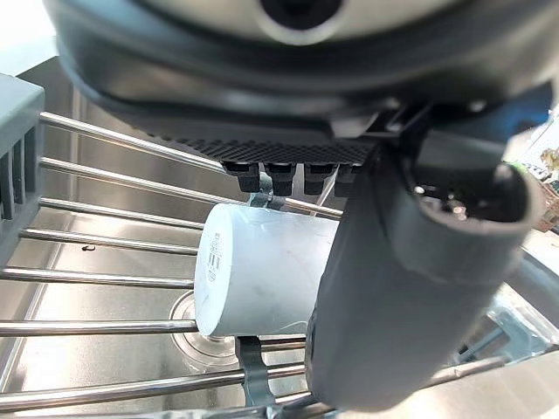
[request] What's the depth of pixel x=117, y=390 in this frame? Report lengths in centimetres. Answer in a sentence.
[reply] Pixel x=117, y=390 lies at roughly 12.9 cm from the camera.
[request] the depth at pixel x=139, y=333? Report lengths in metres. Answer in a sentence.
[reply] In this image, the depth of pixel x=139, y=333 is roughly 0.143 m.
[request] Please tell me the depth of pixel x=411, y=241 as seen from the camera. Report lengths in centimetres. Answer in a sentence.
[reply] In camera coordinates, pixel x=411, y=241 has a depth of 4.8 cm.
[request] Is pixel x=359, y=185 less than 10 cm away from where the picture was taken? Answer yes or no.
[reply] yes
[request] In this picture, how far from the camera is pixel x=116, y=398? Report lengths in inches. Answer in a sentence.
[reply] The distance between the lens and pixel x=116, y=398 is 5.1 in.
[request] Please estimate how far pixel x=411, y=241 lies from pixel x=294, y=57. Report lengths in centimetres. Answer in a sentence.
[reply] The actual distance between pixel x=411, y=241 and pixel x=294, y=57 is close to 3.7 cm.
